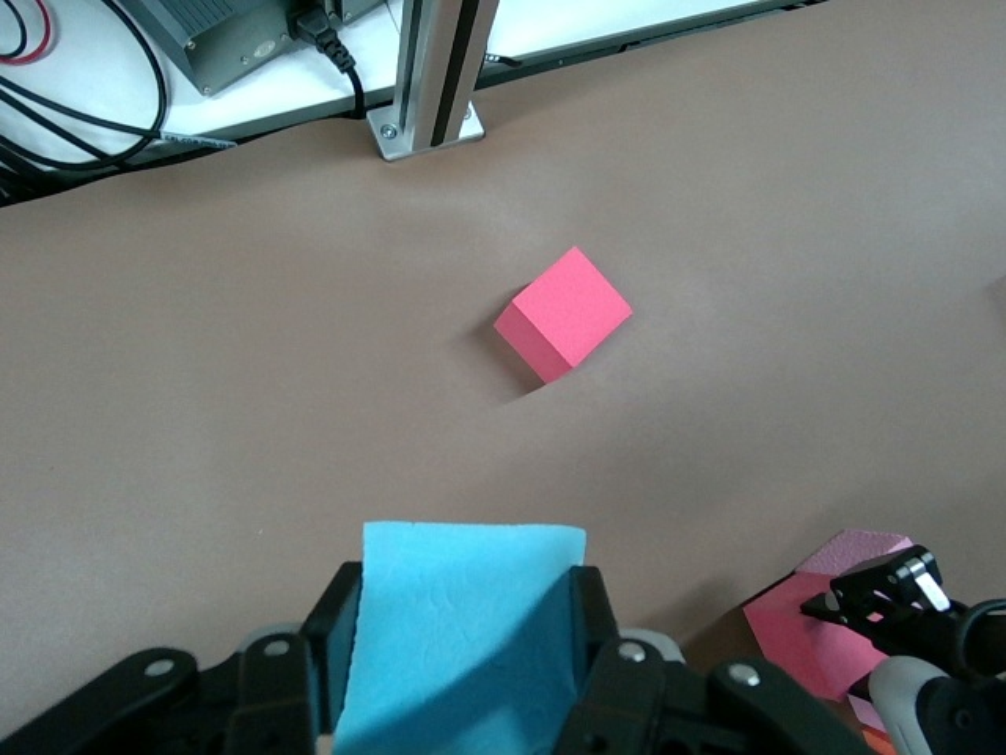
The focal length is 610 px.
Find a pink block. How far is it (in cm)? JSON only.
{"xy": [557, 321], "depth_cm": 39.5}
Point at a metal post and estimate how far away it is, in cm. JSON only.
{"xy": [445, 32], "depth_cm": 33.1}
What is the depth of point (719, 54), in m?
0.536
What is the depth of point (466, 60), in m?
0.362
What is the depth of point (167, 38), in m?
0.392
